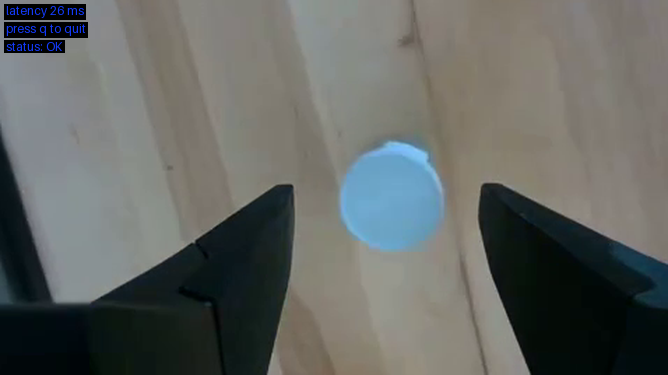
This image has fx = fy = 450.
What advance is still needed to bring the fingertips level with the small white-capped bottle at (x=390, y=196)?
0.8 centimeters
